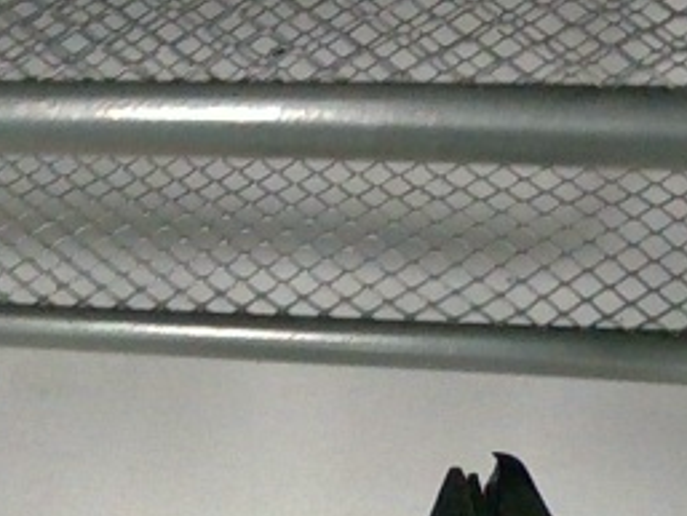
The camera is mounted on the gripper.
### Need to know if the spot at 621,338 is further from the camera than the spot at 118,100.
yes

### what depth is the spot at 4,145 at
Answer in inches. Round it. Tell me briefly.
The distance from the camera to the spot at 4,145 is 4 inches.

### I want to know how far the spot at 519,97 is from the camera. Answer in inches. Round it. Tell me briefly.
Measured from the camera, the spot at 519,97 is 3 inches away.

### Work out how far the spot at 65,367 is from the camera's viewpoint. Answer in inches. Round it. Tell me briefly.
The range from the camera to the spot at 65,367 is 8 inches.

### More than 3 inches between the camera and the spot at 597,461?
yes

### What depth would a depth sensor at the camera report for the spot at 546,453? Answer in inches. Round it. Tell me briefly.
The camera is separated from the spot at 546,453 by 7 inches.

